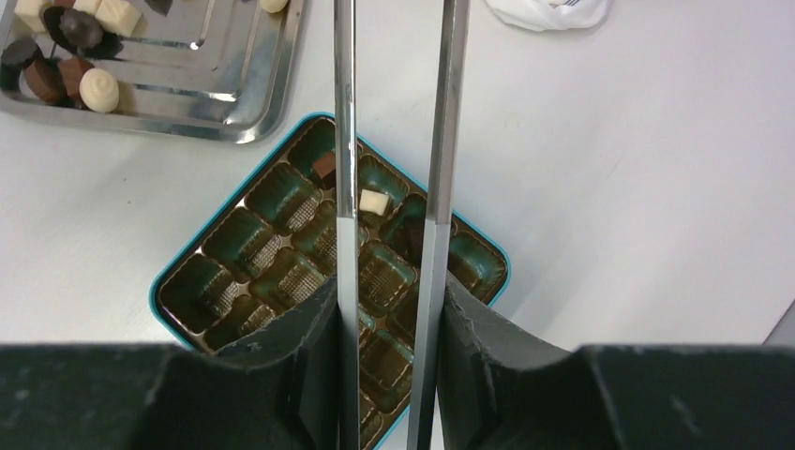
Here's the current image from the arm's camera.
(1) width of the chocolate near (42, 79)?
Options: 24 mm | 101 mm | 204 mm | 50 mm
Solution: 24 mm
